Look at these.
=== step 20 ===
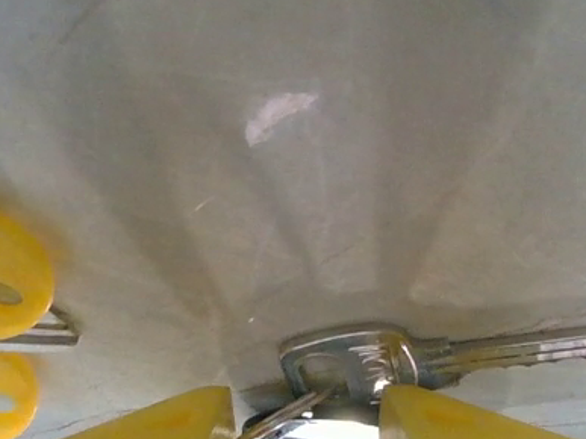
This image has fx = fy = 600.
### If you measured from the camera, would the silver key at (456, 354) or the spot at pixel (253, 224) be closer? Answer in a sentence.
In this photo, of the silver key at (456, 354) and the spot at pixel (253, 224), the one closer to the camera is the spot at pixel (253, 224).

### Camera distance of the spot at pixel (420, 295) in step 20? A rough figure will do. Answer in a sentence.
The camera is separated from the spot at pixel (420, 295) in step 20 by 79 mm.

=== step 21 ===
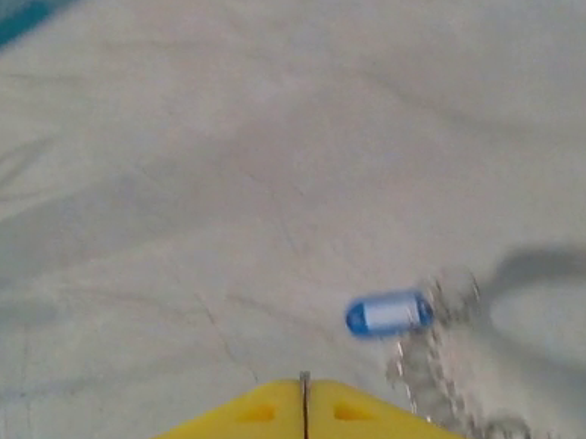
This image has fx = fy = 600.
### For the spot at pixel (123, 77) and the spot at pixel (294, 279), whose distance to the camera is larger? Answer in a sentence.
When the spot at pixel (123, 77) and the spot at pixel (294, 279) are compared by camera distance, the farther is the spot at pixel (123, 77).

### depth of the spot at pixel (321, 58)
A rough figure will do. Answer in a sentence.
The depth at the spot at pixel (321, 58) is 480 mm.

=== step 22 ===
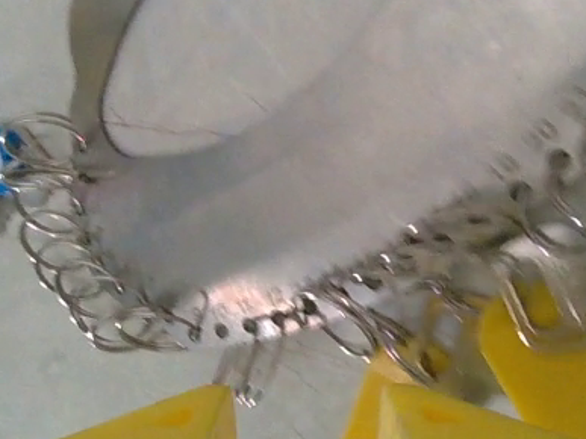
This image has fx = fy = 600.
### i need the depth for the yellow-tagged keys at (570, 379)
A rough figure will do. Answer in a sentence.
Relative to the camera, the yellow-tagged keys at (570, 379) sit at a depth of 115 mm.

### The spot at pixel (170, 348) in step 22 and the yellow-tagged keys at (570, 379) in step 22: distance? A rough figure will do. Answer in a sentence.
The direct distance between the spot at pixel (170, 348) in step 22 and the yellow-tagged keys at (570, 379) in step 22 works out to 108 mm.

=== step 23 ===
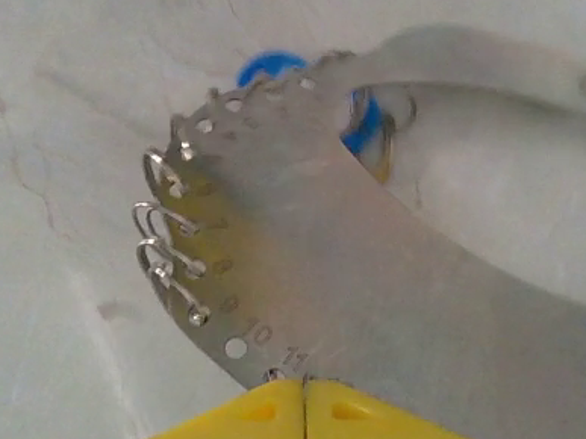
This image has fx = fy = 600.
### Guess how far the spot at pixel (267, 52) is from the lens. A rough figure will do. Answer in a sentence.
The z-distance from the camera to the spot at pixel (267, 52) is 187 mm.

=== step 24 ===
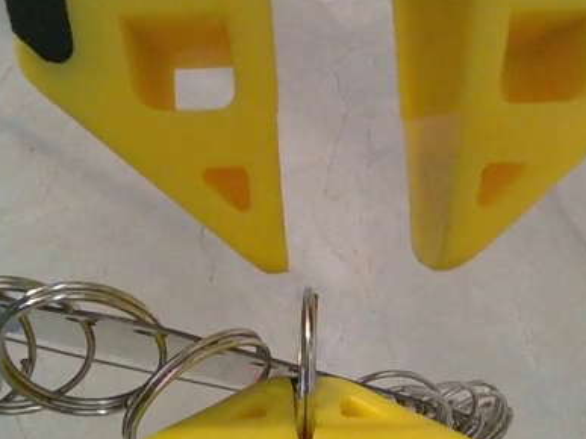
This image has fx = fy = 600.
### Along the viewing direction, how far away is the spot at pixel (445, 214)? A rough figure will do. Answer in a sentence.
The depth at the spot at pixel (445, 214) is 72 mm.

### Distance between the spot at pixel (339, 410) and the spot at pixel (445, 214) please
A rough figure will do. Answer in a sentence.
A string stretched from the spot at pixel (339, 410) to the spot at pixel (445, 214) would measure 31 mm.

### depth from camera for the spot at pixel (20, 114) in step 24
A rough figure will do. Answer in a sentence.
Seen from the camera, the spot at pixel (20, 114) in step 24 lies at a depth of 328 mm.

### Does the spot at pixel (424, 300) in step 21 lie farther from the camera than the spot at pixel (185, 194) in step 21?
No

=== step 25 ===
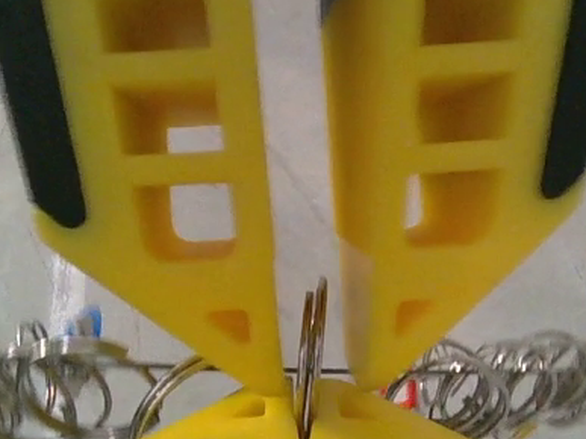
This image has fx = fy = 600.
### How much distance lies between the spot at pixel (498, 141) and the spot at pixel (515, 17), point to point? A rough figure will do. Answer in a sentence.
From the spot at pixel (498, 141) to the spot at pixel (515, 17) it is 13 mm.

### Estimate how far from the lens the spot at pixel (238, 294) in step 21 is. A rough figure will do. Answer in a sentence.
From the look of it, the spot at pixel (238, 294) in step 21 is 382 mm from the camera.

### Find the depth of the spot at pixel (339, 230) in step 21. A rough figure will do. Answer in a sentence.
In camera coordinates, the spot at pixel (339, 230) in step 21 has a depth of 386 mm.

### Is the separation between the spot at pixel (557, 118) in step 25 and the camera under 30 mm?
No

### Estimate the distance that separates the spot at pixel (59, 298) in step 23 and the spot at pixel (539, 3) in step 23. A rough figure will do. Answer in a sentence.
Taking depth into account, the spot at pixel (59, 298) in step 23 and the spot at pixel (539, 3) in step 23 are 168 mm apart.

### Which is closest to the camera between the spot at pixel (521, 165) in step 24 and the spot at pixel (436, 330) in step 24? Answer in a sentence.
The nearer to the camera, of the spot at pixel (521, 165) in step 24 and the spot at pixel (436, 330) in step 24, is the spot at pixel (521, 165) in step 24.

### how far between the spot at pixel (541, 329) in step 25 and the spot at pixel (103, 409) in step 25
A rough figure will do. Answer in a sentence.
The actual distance between the spot at pixel (541, 329) in step 25 and the spot at pixel (103, 409) in step 25 is close to 226 mm.

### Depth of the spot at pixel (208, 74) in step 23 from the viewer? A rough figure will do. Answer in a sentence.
The depth of the spot at pixel (208, 74) in step 23 is 190 mm.

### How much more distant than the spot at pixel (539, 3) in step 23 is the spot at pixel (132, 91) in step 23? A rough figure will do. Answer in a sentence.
The range offset of the spot at pixel (132, 91) in step 23 beyond the spot at pixel (539, 3) in step 23 is 26 mm.

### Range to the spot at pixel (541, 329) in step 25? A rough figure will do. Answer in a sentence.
The distance from the camera to the spot at pixel (541, 329) in step 25 is 313 mm.

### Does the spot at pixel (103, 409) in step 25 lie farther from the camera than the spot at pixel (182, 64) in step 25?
Yes

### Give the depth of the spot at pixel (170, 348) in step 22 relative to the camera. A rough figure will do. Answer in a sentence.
The spot at pixel (170, 348) in step 22 lies at roughly 176 mm from the camera.

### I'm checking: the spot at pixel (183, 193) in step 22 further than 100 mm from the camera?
Yes

